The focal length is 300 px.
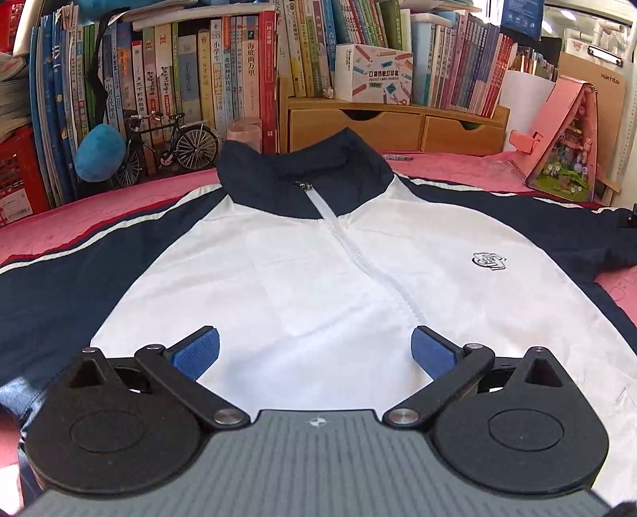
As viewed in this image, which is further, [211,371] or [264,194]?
[264,194]

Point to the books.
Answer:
(207,80)

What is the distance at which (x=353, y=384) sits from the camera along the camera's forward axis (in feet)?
0.451

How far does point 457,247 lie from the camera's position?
24.2cm

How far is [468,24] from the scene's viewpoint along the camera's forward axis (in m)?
0.393

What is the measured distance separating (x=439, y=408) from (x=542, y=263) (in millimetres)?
255

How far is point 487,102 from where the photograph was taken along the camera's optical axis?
0.511 meters

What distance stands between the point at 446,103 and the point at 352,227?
0.411 meters

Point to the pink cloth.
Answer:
[47,226]

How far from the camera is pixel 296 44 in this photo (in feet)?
1.269

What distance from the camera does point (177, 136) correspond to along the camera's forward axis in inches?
14.26

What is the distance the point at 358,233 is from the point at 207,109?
304mm

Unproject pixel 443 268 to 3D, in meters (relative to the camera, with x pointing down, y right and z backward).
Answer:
(0.008, 0.098, -0.216)

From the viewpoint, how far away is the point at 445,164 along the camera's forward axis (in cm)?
46.6

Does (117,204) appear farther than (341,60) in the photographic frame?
No

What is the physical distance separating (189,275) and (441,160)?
1.507ft

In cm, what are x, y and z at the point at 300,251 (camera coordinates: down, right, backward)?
(-0.6, -1.3, -23.8)

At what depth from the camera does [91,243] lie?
22.7 centimetres

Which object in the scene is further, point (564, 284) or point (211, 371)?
point (564, 284)
